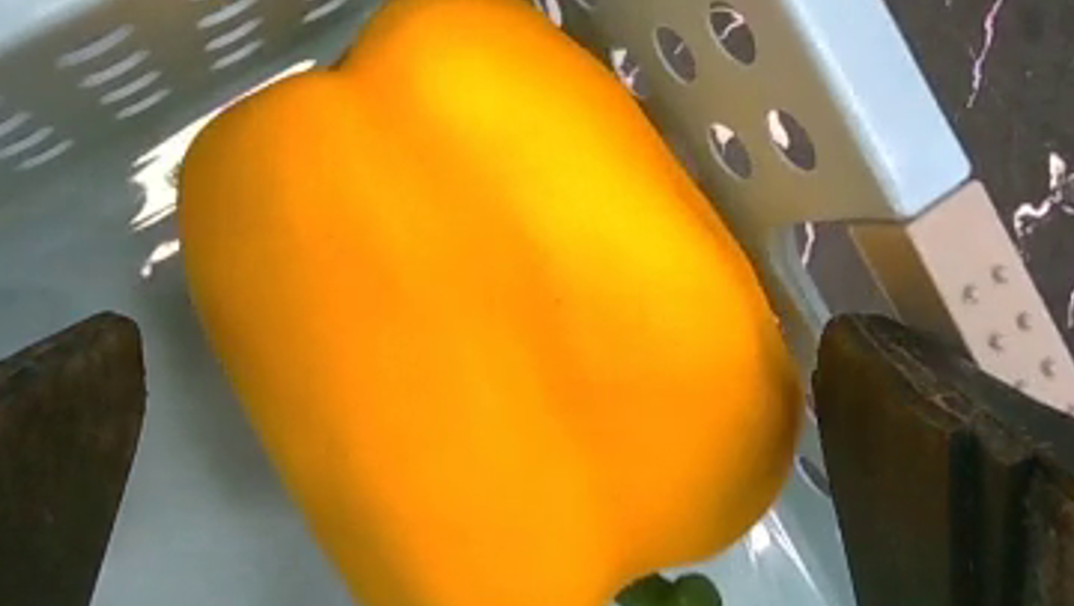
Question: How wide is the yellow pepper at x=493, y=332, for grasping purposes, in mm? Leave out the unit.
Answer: 61

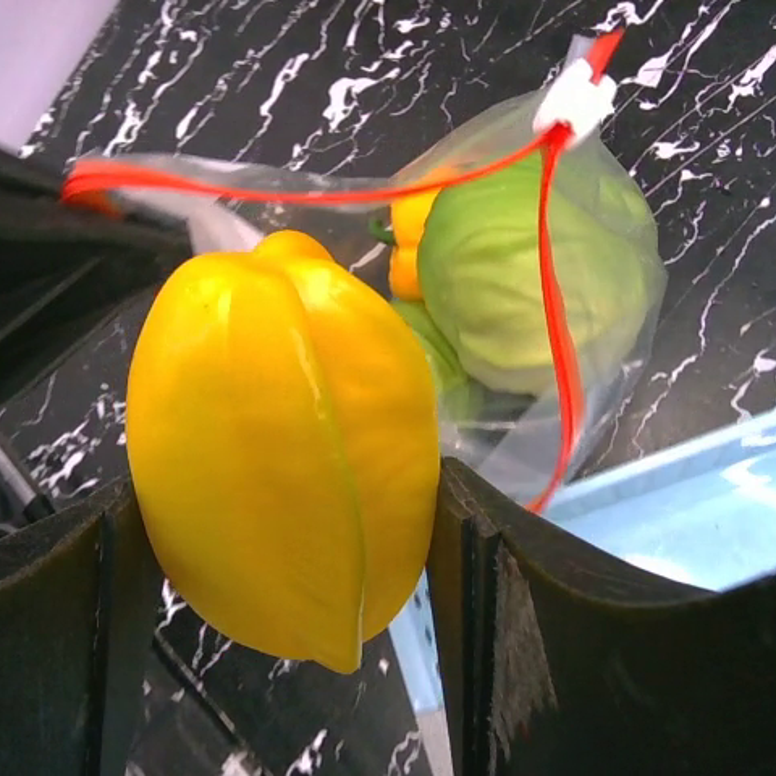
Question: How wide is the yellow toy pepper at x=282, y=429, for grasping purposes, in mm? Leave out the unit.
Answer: 57

